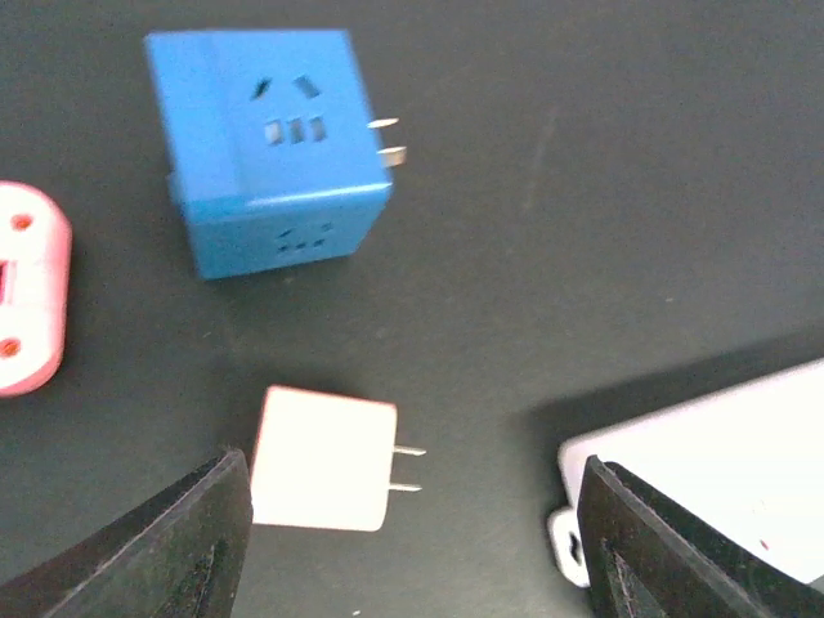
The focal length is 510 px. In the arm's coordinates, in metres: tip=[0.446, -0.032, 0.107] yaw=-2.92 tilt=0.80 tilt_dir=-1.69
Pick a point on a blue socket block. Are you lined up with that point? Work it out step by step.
Blue socket block: at (281, 180)
Spot straight below the gripper: (347, 479)
Offset right in the image ~ -0.029 m
Offset up in the image ~ 0.080 m
Image right, in the arm's axes = (cos(yaw), sin(yaw)) = (cos(-2.92), sin(-2.92)) = (-0.976, -0.220)
Image up, in the arm's axes = (-sin(yaw), cos(yaw)) = (0.220, -0.976)
Move = offset right * image right + offset up * image up = -0.029 * (-0.976, -0.220) + 0.080 * (0.220, -0.976) = (0.046, -0.072) m
Target = tip + move = (0.446, -0.032) + (0.046, -0.072) = (0.492, -0.104) m
Length of the move = sqrt(0.046**2 + (-0.072)**2) = 0.085 m
Lined up (within 0.02 m)? 0.085 >= 0.02, so no
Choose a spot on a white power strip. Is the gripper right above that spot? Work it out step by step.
White power strip: at (734, 453)
Spot straight below the gripper: (347, 479)
Offset right in the image ~ 0.164 m
Offset up in the image ~ 0.009 m
Image right, in the arm's axes = (cos(yaw), sin(yaw)) = (cos(-2.92), sin(-2.92)) = (-0.976, -0.220)
Image up, in the arm's axes = (-sin(yaw), cos(yaw)) = (0.220, -0.976)
Move = offset right * image right + offset up * image up = 0.164 * (-0.976, -0.220) + 0.009 * (0.220, -0.976) = (-0.158, -0.045) m
Target = tip + move = (0.446, -0.032) + (-0.158, -0.045) = (0.288, -0.077) m
Length of the move = sqrt((-0.158)**2 + (-0.045)**2) = 0.164 m
Lined up (within 0.02 m)? 0.164 >= 0.02, so no
